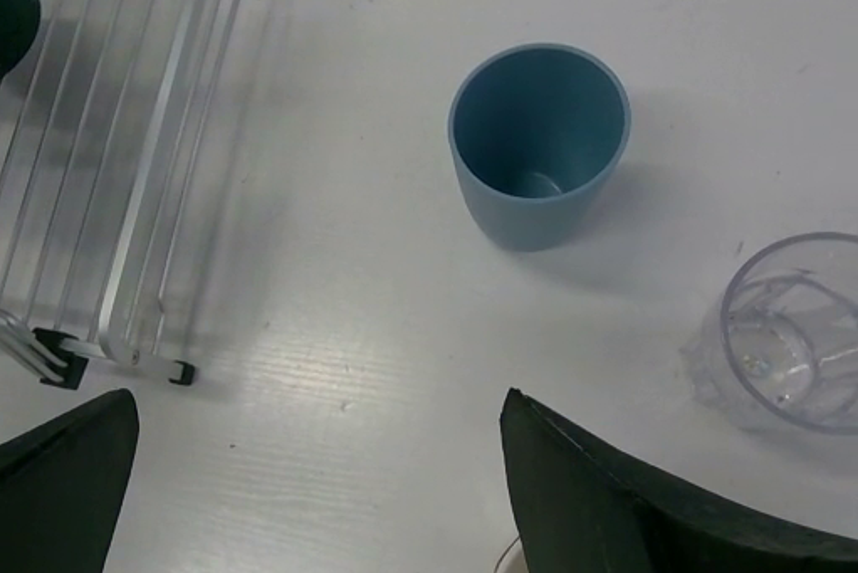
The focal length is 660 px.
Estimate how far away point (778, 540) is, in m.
0.07
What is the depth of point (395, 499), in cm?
37.0
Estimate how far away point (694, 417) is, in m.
0.35
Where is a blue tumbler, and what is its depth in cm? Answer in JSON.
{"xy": [538, 143], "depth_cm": 36.2}
